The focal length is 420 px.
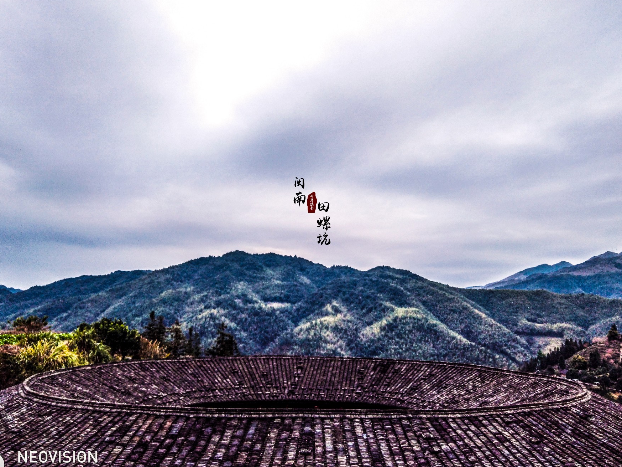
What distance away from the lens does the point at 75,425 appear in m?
11.1

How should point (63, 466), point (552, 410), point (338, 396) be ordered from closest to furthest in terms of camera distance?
point (63, 466)
point (552, 410)
point (338, 396)

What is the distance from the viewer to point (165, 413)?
11171 mm

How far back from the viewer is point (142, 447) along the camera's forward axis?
32.4 ft

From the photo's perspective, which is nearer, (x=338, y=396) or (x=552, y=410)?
(x=552, y=410)

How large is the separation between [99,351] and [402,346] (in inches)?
2325

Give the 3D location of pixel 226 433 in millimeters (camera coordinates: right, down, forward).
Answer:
(-2060, 4908, 10255)

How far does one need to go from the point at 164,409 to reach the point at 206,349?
59.3m

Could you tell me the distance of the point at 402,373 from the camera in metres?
20.7

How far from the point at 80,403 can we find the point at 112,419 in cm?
157

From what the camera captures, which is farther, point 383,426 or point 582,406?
point 582,406

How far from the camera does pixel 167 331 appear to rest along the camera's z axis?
61.7m

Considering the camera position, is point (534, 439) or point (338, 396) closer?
point (534, 439)

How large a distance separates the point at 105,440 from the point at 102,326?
31.2 meters

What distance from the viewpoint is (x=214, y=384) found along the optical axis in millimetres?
19719

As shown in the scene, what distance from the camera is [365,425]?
10788mm

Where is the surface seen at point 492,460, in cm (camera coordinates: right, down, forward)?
(423, 529, 972)

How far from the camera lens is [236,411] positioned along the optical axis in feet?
36.5

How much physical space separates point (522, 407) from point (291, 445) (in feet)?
23.3

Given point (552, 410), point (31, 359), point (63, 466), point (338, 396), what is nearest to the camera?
point (63, 466)

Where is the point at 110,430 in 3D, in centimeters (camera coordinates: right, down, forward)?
(-510, 503, 1065)

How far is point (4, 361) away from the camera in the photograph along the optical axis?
23.8 m

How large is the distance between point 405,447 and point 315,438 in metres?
2.14
